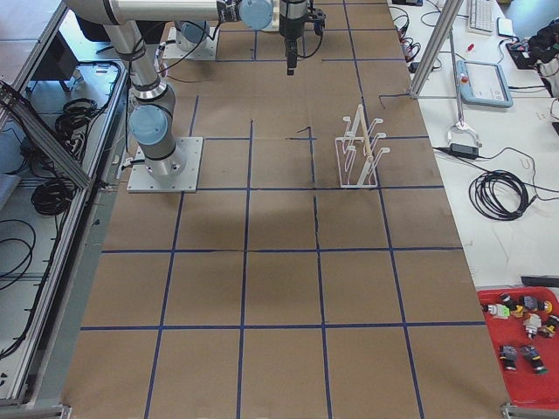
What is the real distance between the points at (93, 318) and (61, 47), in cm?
211.1
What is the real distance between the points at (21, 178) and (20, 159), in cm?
17.5
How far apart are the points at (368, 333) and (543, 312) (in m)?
0.58
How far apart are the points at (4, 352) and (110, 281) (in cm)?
101.3
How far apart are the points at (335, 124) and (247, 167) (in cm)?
41.4
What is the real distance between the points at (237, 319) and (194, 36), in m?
1.16
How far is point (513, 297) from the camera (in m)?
1.02
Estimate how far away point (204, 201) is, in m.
1.16
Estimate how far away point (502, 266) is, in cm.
110.4
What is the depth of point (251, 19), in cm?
72.8
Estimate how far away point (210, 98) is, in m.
1.41
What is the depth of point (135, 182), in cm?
117.9
